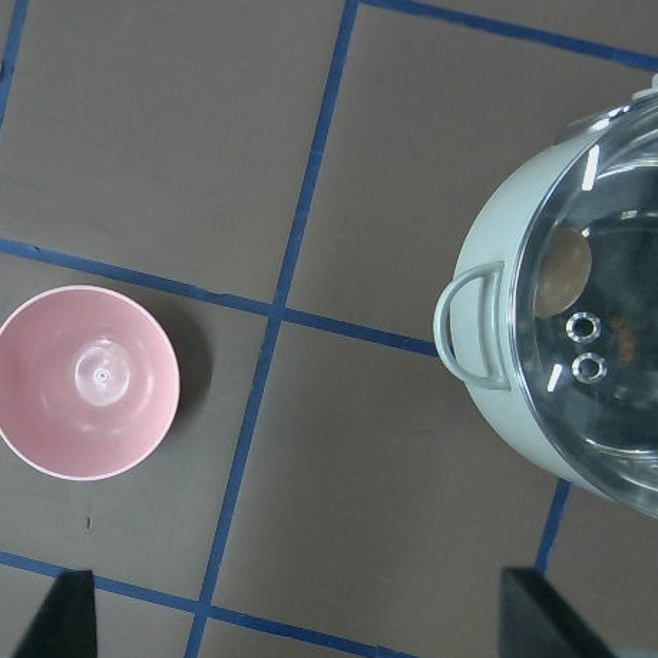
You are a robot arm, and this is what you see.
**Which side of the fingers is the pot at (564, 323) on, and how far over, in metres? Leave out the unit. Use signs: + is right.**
0.202

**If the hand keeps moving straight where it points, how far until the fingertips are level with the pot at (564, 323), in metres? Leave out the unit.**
0.285

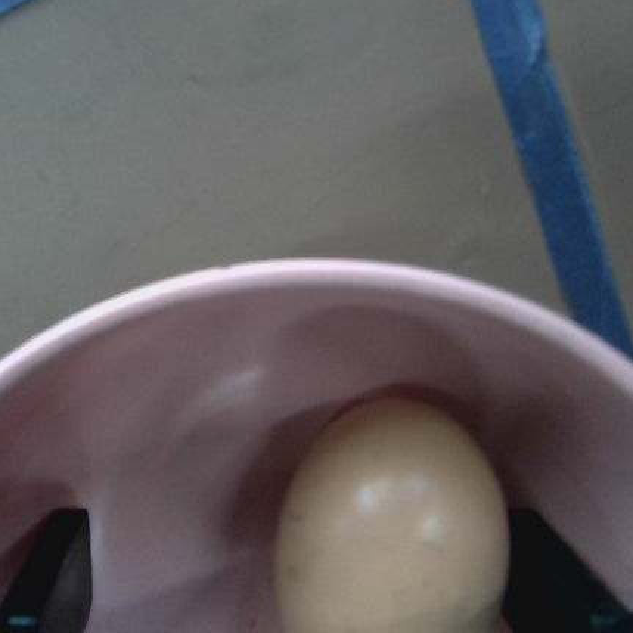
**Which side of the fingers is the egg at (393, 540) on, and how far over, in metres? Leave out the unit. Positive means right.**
0.014

